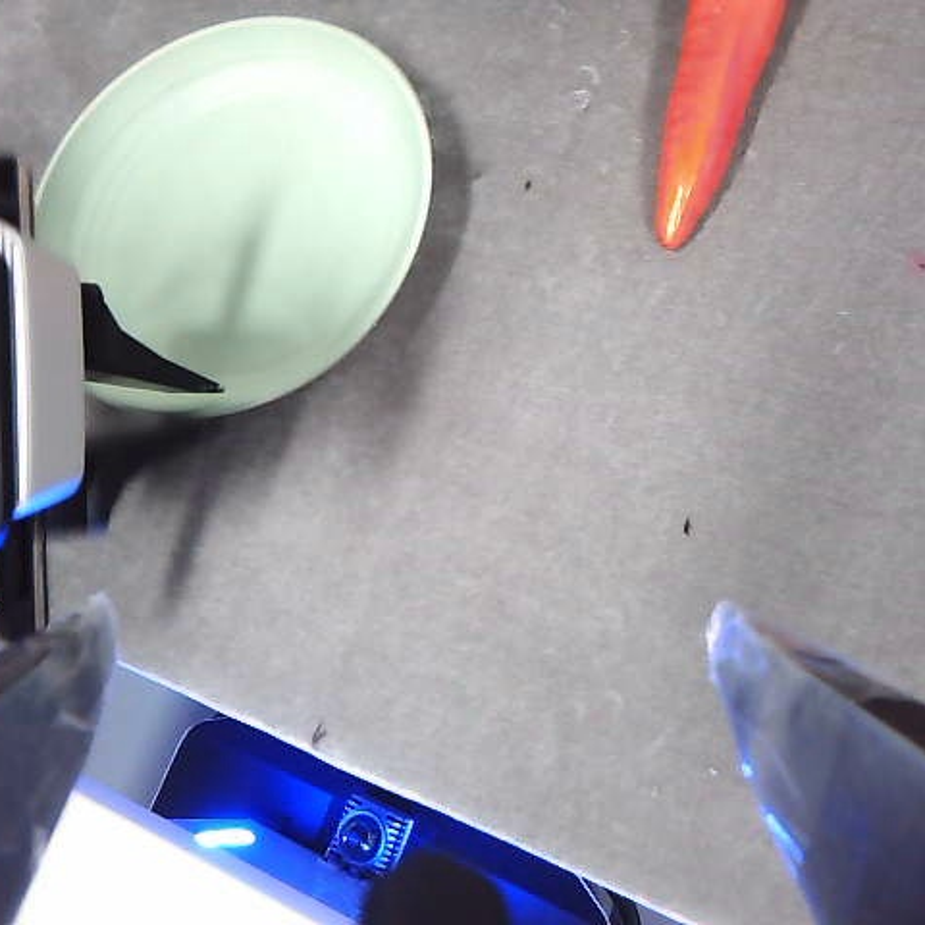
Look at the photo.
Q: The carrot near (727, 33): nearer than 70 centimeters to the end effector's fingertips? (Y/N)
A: Y.
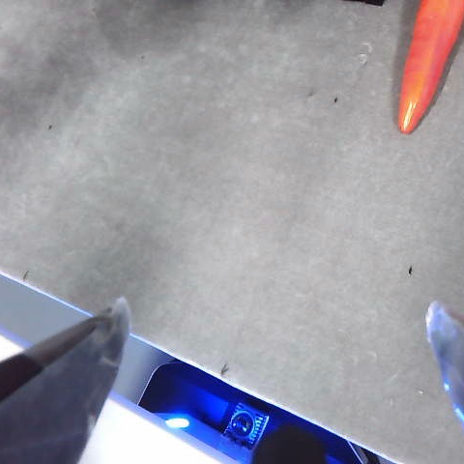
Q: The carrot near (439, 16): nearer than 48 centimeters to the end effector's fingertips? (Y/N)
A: Y.
